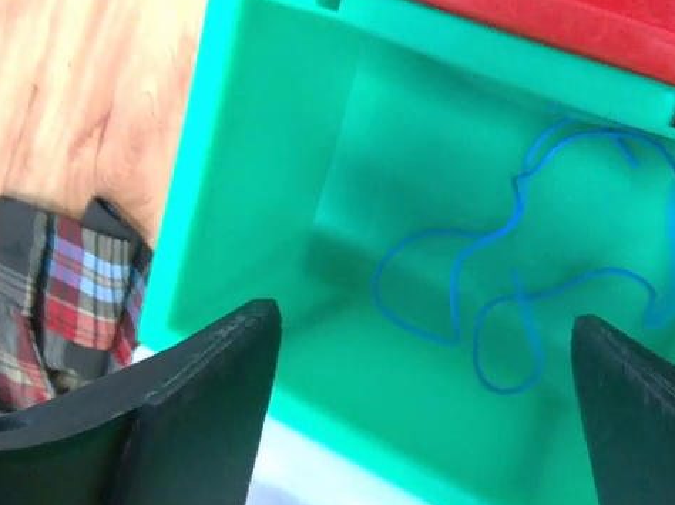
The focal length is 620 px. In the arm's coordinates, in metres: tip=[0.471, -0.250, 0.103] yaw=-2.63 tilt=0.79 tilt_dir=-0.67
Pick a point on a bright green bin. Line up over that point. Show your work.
Bright green bin: at (372, 103)
Going straight down, the gripper lands at: (508, 262)
Offset right in the picture: about -0.053 m
Offset up in the picture: about 0.057 m
Picture right, in the arm's axes = (cos(yaw), sin(yaw)) = (cos(-2.63), sin(-2.63)) = (-0.872, -0.490)
Picture up, in the arm's axes = (-sin(yaw), cos(yaw)) = (0.490, -0.872)
Move = offset right * picture right + offset up * picture up = -0.053 * (-0.872, -0.490) + 0.057 * (0.490, -0.872) = (0.074, -0.024) m
New position = tip + move = (0.471, -0.250) + (0.074, -0.024) = (0.545, -0.274) m
Length of the move = sqrt(0.074^2 + (-0.024)^2) = 0.078 m
Lined up already (within 0.02 m)? 0.078 >= 0.02, so no
